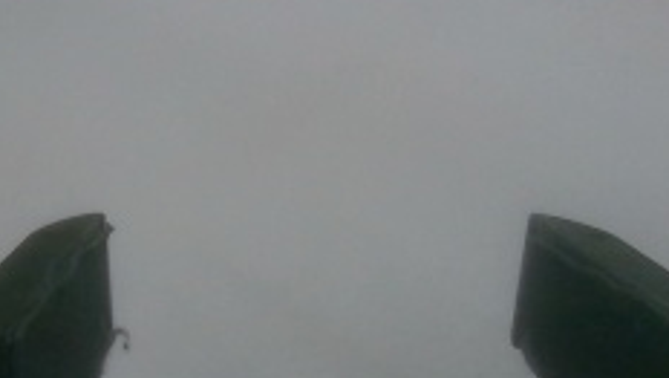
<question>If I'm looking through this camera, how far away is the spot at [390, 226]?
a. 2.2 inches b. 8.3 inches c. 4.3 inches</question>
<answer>b. 8.3 inches</answer>
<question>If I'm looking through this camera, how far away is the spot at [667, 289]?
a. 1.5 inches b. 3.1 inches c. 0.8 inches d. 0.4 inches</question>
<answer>b. 3.1 inches</answer>
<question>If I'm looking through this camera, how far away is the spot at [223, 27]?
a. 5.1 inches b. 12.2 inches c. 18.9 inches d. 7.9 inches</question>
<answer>b. 12.2 inches</answer>
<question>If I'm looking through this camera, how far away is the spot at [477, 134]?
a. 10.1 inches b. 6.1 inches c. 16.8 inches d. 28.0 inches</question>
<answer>a. 10.1 inches</answer>
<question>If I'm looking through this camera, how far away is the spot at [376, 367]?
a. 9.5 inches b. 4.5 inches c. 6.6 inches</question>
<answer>c. 6.6 inches</answer>
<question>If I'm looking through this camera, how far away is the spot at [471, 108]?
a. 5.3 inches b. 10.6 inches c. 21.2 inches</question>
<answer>b. 10.6 inches</answer>
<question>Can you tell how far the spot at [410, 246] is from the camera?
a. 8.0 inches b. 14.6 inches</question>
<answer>a. 8.0 inches</answer>
